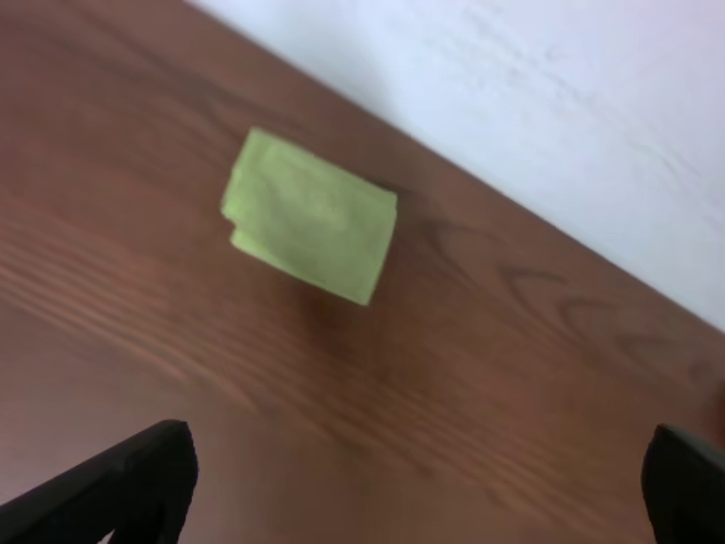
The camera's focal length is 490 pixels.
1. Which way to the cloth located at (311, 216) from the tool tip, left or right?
left
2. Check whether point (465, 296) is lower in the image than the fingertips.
no
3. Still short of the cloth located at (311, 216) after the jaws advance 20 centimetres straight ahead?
yes
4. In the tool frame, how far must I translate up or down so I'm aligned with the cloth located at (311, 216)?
down by 8.4 centimetres
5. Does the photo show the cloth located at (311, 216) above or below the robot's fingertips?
above
